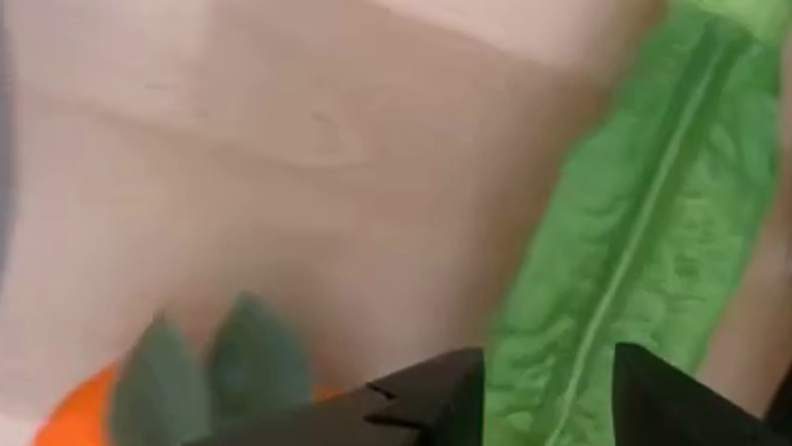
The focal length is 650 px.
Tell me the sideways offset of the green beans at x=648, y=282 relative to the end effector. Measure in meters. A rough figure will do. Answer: Right 0.03 m.
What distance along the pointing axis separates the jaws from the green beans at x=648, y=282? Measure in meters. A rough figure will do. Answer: 0.05 m.
